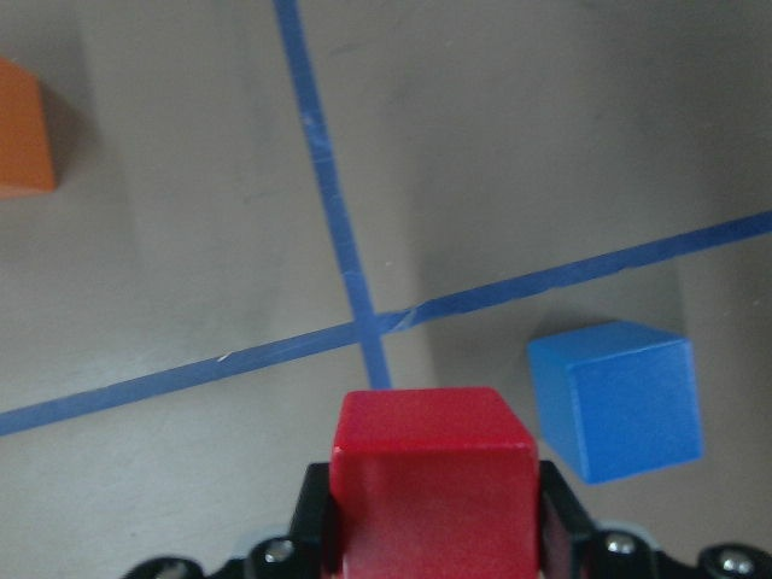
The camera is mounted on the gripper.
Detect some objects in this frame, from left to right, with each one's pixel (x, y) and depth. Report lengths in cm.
orange block: [25, 163]; 21.8 cm
blue cube: [615, 399]; 21.2 cm

